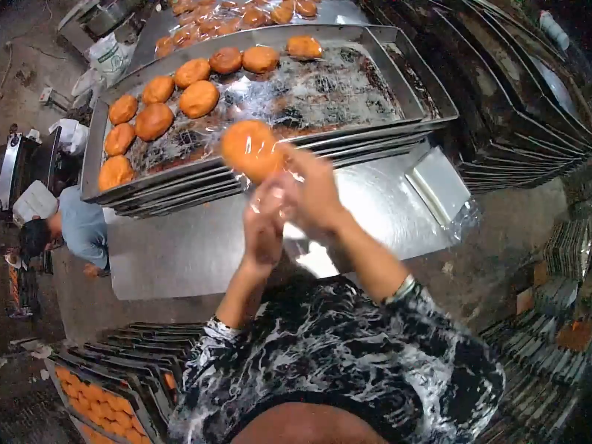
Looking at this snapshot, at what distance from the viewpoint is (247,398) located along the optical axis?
0.19 m

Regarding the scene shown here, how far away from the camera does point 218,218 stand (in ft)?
2.05

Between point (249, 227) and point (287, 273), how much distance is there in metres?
0.31

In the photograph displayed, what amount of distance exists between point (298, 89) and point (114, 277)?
85.7 centimetres

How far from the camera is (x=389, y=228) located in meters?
0.60

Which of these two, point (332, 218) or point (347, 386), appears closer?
point (347, 386)

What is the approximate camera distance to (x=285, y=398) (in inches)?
6.66

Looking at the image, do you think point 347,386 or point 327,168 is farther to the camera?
point 327,168

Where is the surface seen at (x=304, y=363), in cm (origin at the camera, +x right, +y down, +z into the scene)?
(1.1, 15.4, 21.4)

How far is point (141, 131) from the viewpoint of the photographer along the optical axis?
1.294 ft

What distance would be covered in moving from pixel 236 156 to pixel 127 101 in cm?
45.3

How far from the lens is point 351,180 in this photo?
625 millimetres

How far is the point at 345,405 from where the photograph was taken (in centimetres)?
14.3

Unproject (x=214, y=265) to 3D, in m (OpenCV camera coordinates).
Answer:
(-0.234, 0.125, 0.623)

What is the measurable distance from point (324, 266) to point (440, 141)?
0.54 metres

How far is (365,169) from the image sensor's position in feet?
2.06

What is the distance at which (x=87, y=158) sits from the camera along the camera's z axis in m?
0.38

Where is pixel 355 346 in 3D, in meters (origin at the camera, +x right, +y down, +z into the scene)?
(0.068, 0.137, 0.219)

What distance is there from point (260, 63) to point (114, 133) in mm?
407

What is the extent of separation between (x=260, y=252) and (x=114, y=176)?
0.40m
